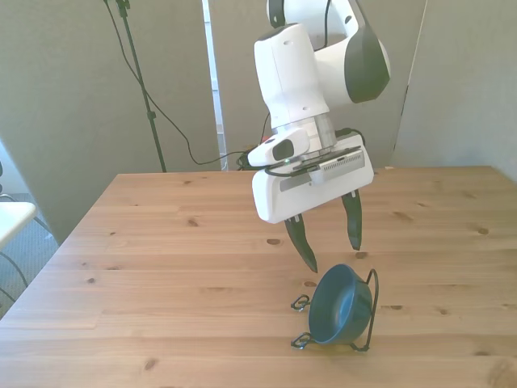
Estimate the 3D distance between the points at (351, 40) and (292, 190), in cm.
23.9
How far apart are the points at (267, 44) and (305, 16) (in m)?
0.24
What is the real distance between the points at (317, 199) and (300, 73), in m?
0.18
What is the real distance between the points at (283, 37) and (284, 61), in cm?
3.0
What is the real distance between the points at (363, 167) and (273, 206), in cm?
16.6
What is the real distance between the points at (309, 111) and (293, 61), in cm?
6.6
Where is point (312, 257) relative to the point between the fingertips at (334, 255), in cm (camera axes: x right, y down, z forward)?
-4.1, -0.3, -3.0
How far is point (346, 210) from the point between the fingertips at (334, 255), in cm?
7.4
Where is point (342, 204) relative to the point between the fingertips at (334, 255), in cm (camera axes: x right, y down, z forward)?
1.4, -8.0, 0.6
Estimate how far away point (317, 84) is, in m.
0.43
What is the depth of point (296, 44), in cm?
41.6
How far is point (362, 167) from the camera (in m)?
0.50
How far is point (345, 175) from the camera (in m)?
0.48
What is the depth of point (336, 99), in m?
0.49
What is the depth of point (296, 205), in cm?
45.1
